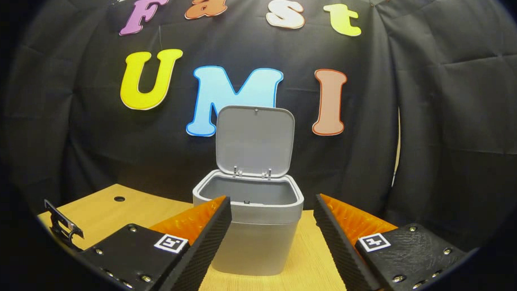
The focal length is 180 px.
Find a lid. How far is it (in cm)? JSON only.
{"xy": [254, 128], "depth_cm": 44.8}
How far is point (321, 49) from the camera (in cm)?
73.6
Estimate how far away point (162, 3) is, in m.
0.648
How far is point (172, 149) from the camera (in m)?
0.643
